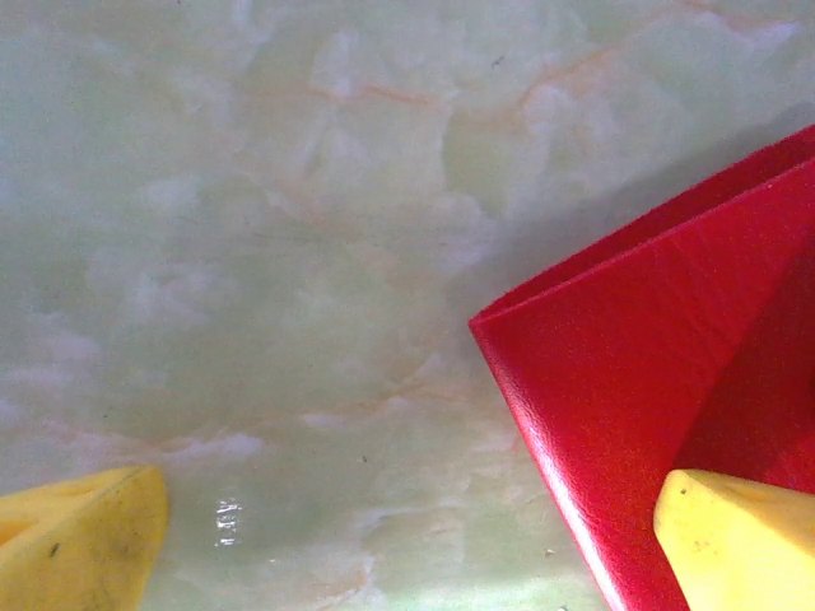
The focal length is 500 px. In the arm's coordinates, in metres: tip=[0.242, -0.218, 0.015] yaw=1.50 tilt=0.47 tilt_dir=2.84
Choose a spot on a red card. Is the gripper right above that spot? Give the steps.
Red card: pixel (655, 355)
Where the gripper would land: (410, 453)
Offset right in the image ≈ 0.042 m
Offset up in the image ≈ 0.022 m
Image right, in the arm's axes = (cos(yaw), sin(yaw)) = (cos(1.50), sin(1.50)) = (0.071, 0.997)
Image up, in the arm's axes = (-sin(yaw), cos(yaw)) = (-0.997, 0.071)
Move = offset right * image right + offset up * image up = 0.042 * (0.071, 0.997) + 0.022 * (-0.997, 0.071) = (-0.019, 0.043) m
New position = tip + move = (0.242, -0.218) + (-0.019, 0.043) = (0.223, -0.175) m
Distance to move = sqrt((-0.019)^2 + 0.043^2) = 0.047 m
Lined up (within 0.02 m)? 0.047 >= 0.02, so no
